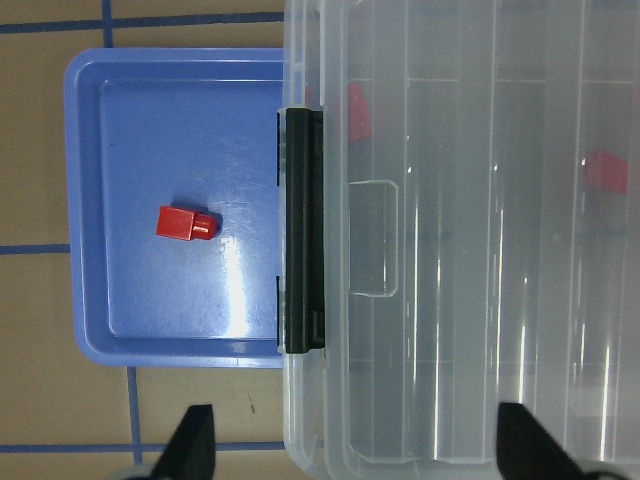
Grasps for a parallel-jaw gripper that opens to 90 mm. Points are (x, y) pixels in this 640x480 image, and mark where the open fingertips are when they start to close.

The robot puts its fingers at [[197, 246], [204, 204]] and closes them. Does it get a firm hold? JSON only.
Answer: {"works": true}

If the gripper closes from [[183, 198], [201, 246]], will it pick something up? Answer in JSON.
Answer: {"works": true}

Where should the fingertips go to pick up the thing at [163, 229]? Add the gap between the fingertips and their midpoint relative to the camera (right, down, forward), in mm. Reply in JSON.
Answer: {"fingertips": [[186, 247], [194, 199]], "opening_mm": 53, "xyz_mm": [-146, -17, 504]}

